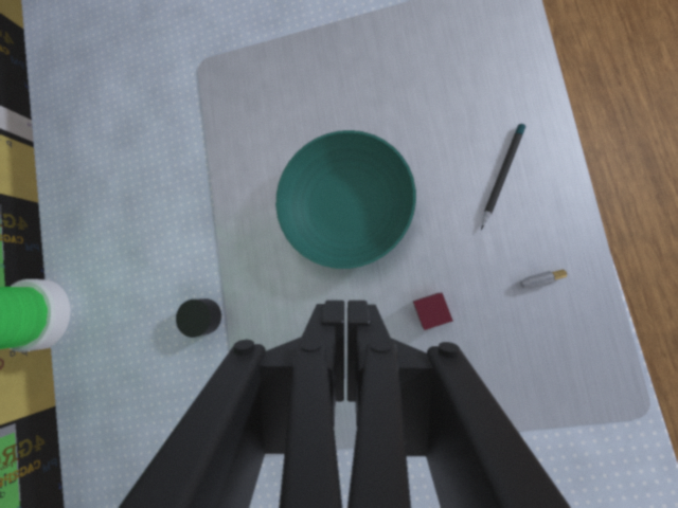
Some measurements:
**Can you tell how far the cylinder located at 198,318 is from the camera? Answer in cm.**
approx. 38.0 cm

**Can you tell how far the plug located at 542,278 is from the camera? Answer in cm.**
approx. 33.7 cm

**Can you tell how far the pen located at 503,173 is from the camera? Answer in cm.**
approx. 35.7 cm

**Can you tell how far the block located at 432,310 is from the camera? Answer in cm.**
approx. 33.4 cm

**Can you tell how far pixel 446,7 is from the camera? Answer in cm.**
approx. 39.5 cm

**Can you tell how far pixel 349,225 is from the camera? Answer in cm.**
approx. 38.2 cm

